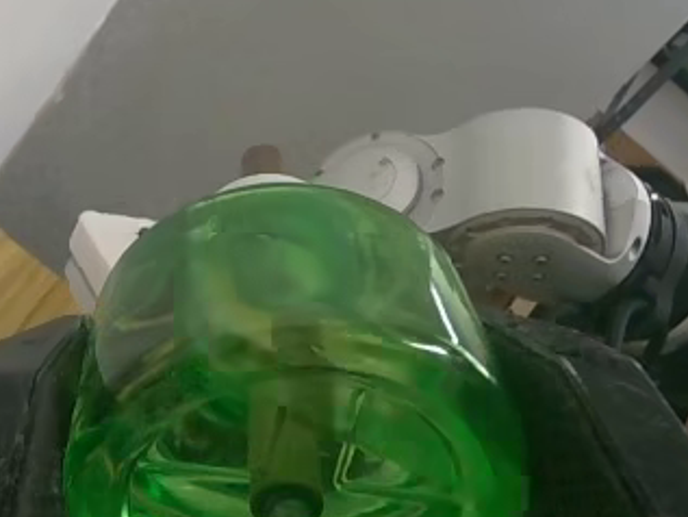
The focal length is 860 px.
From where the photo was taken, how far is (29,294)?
51.1cm

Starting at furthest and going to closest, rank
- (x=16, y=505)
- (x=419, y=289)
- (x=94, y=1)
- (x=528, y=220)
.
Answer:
(x=94, y=1) → (x=528, y=220) → (x=419, y=289) → (x=16, y=505)

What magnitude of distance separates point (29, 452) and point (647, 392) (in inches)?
2.04

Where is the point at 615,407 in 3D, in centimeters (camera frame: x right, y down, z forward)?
(2.2, 1.2, 7.4)

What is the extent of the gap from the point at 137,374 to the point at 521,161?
0.222 meters

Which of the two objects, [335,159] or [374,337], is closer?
[374,337]

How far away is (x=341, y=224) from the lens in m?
0.091

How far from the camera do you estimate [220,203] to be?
0.311ft

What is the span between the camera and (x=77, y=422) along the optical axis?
78mm

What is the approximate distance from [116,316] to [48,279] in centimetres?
48.8

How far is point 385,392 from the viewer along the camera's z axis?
0.076 metres

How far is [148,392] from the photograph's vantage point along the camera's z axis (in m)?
0.076

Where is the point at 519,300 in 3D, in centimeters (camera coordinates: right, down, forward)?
(6.0, 1.5, 31.1)

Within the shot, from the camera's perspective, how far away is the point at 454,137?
0.296 meters

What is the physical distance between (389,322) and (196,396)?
0.019 m

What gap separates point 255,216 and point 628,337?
0.258 meters

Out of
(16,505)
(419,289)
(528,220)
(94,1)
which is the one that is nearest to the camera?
(16,505)

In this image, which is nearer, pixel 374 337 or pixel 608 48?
pixel 374 337

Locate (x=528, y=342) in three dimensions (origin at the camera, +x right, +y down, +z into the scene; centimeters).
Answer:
(1.7, 0.8, 8.3)

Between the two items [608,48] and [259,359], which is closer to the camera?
[259,359]

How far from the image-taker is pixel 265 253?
0.085 m

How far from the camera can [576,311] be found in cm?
31.4
